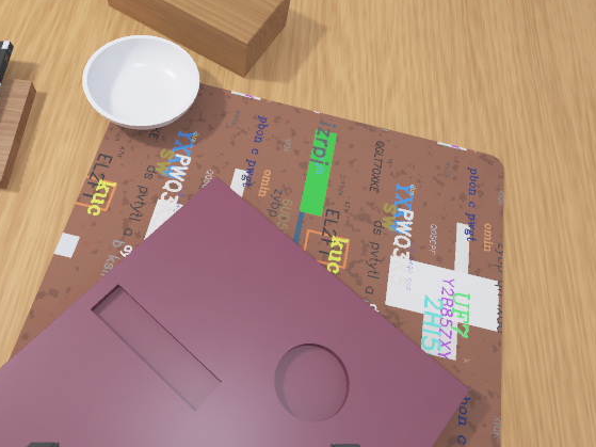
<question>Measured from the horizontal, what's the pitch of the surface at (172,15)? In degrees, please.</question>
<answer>roughly 90°</answer>
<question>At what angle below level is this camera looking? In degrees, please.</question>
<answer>roughly 63°</answer>
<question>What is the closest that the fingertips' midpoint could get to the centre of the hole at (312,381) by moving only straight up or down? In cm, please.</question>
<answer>roughly 7.4 centimeters</answer>
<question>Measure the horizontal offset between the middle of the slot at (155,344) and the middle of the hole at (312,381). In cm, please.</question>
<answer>roughly 9.1 centimeters</answer>
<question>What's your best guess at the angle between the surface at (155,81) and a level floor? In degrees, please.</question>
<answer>roughly 0°</answer>
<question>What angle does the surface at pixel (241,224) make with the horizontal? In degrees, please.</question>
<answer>roughly 0°</answer>
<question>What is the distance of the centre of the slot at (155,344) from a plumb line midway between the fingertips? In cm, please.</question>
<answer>roughly 6.6 centimeters</answer>
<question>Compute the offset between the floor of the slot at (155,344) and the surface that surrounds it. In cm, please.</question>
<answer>roughly 0.5 centimeters</answer>
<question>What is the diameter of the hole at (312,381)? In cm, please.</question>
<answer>roughly 4.3 centimeters</answer>
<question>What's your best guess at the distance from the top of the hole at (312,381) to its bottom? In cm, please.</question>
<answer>roughly 0.6 centimeters</answer>
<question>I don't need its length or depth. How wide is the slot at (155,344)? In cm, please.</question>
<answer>roughly 2.1 centimeters</answer>
